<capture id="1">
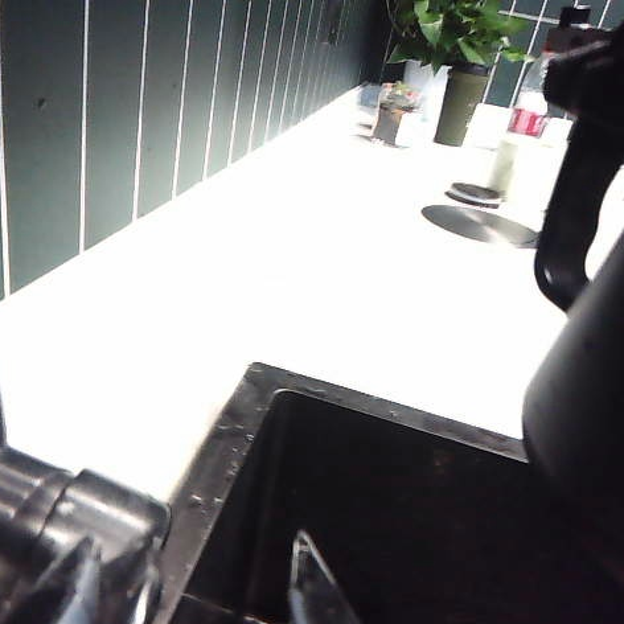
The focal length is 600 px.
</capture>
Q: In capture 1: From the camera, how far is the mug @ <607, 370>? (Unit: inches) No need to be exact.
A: 5
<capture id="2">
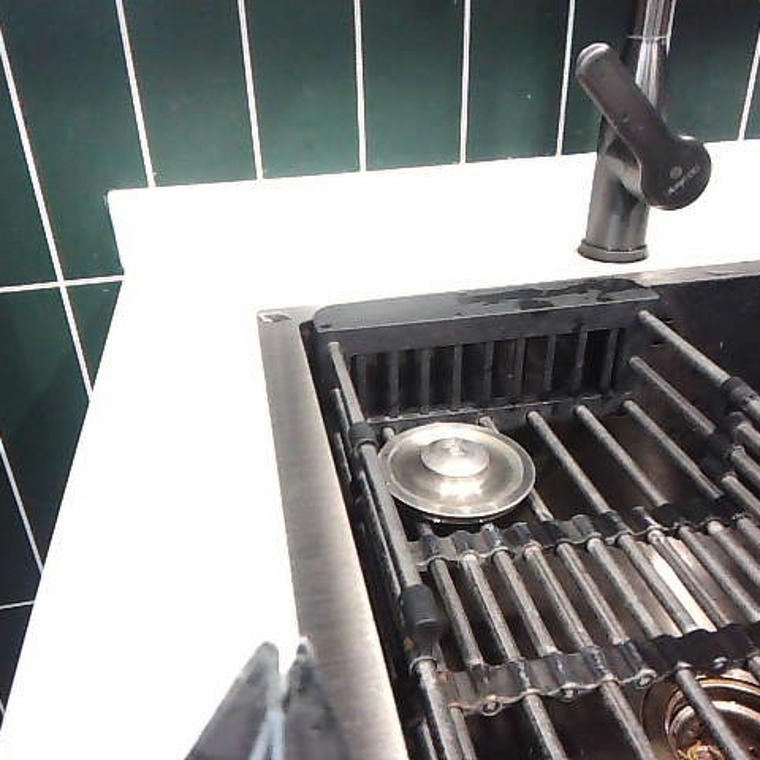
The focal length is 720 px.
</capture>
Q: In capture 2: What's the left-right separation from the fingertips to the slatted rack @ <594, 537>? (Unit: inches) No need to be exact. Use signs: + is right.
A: 5
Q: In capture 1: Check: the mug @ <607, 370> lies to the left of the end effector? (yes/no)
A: no
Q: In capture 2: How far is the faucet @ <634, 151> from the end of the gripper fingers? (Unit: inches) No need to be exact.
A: 16
